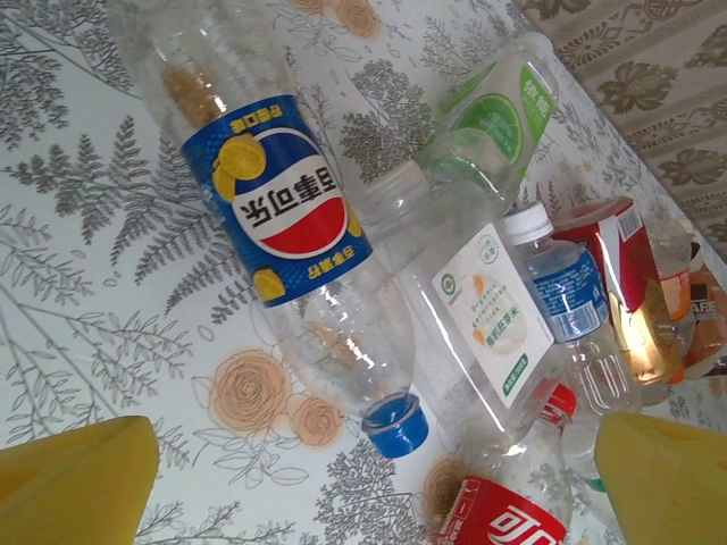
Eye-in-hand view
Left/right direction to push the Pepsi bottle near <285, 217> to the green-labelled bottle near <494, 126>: right.
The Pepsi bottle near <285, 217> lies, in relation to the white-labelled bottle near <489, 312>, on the left side of it in the image.
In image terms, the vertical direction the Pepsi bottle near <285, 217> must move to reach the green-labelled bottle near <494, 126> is up.
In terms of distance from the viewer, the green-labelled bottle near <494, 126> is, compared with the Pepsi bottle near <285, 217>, farther.
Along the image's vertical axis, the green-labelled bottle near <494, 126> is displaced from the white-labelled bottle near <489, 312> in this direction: up.
